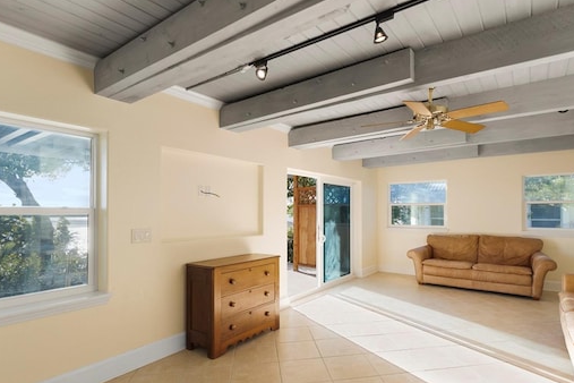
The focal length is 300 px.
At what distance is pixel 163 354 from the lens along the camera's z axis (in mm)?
2889

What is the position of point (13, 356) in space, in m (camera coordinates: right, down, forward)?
(-1.82, 1.11, 2.15)

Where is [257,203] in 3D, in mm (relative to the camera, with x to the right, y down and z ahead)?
(-365, 170, 4047)

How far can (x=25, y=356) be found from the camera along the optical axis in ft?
7.21

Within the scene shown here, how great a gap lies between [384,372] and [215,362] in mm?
1511

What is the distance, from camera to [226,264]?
118 inches

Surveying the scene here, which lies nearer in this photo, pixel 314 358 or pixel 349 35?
pixel 349 35

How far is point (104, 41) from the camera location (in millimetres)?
2342

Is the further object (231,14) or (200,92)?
(200,92)

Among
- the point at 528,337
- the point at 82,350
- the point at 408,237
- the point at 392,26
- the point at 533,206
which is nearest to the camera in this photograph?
the point at 392,26

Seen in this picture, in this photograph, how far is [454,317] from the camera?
140 inches

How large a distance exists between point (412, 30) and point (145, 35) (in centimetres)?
177

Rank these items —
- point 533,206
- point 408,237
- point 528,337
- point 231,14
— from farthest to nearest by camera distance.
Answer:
point 408,237 → point 533,206 → point 528,337 → point 231,14

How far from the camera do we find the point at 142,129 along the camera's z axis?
9.50 feet

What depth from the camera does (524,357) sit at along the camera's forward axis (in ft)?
8.20

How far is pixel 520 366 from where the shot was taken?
2.36 meters

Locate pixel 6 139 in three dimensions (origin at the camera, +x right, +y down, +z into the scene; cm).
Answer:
(-196, -35, 236)

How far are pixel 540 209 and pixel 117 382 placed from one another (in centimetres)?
639

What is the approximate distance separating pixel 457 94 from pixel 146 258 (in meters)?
3.41

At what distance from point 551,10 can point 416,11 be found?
2.68ft

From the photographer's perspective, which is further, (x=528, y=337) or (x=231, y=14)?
(x=528, y=337)

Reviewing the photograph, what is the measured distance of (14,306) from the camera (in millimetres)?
2259

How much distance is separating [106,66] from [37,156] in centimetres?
86
